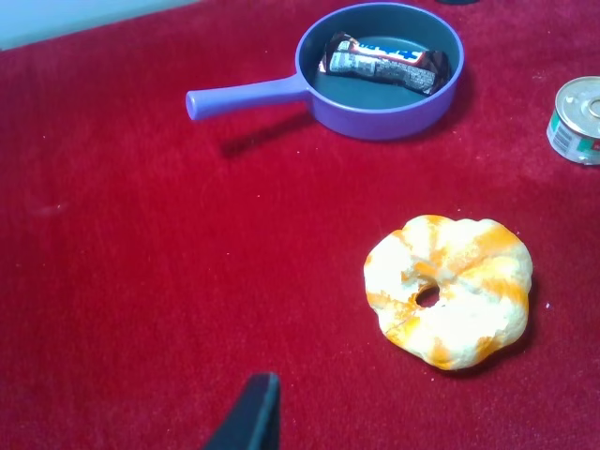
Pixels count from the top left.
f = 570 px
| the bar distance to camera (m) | 0.494 |
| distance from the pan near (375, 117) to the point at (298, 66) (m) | 0.085 |
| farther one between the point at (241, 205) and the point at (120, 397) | point at (241, 205) |
